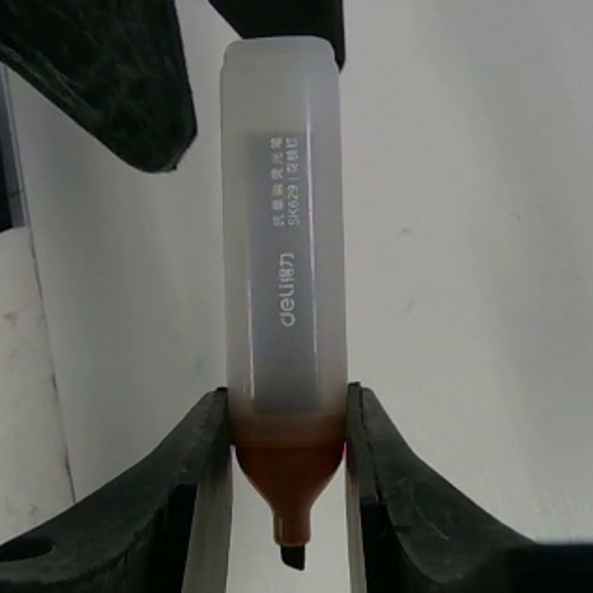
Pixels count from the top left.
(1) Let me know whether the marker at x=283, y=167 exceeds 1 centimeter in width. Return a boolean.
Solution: true
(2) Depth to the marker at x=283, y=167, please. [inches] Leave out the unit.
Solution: 5.6
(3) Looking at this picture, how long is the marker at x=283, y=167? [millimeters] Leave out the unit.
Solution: 106
